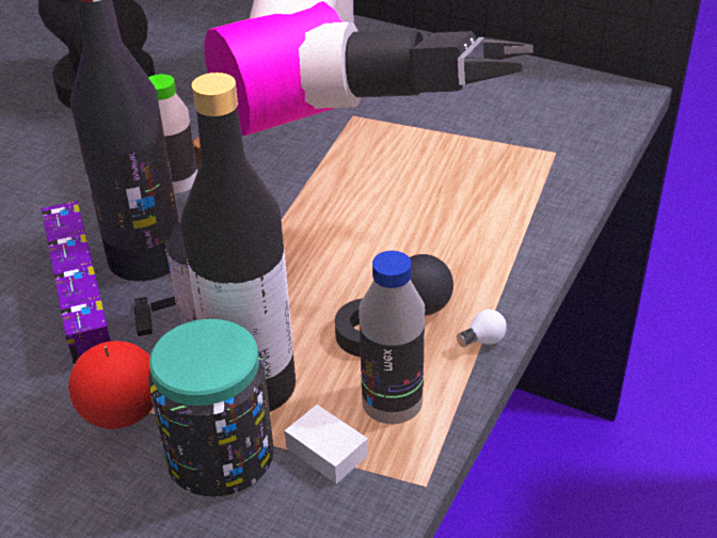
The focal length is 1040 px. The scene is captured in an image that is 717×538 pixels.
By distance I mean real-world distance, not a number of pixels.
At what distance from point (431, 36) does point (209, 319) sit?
0.34 m

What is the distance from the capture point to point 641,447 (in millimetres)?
1648

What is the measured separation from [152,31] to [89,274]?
1.854ft

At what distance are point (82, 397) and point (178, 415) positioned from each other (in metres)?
0.12

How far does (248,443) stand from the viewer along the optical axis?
0.80m

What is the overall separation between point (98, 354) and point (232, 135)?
0.775 ft

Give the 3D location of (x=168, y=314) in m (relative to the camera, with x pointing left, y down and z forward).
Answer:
(0.180, 0.043, 0.994)

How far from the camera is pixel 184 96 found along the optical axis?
4.258 ft

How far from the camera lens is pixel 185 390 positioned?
29.62 inches

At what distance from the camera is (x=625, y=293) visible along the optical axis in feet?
4.99

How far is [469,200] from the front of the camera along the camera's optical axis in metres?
1.12

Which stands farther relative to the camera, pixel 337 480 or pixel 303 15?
pixel 303 15

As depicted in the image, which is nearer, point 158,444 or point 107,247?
point 158,444

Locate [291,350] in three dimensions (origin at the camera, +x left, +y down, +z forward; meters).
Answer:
(0.057, 0.069, 0.887)

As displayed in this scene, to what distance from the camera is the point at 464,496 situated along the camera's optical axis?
1.58 metres

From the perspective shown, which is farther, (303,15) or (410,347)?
(303,15)

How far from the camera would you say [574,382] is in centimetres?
168.0
